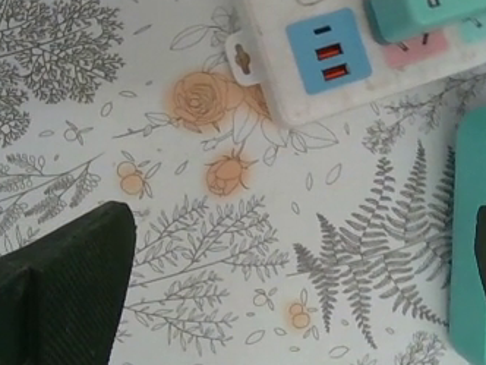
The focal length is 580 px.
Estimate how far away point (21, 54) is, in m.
0.266
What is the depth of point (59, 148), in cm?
26.9
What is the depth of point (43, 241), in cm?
11.5
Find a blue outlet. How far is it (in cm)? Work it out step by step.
Pixel: (327, 46)
Endpoints: (318, 16), (339, 85)
Apparent size = sqrt((339 - 318)**2 + (85 - 16)**2) = 72 px
Real size ~ 3.3 cm
Distance from the camera = focal length * real size / apparent size = 580 * 3.3 / 72 = 26.6 cm
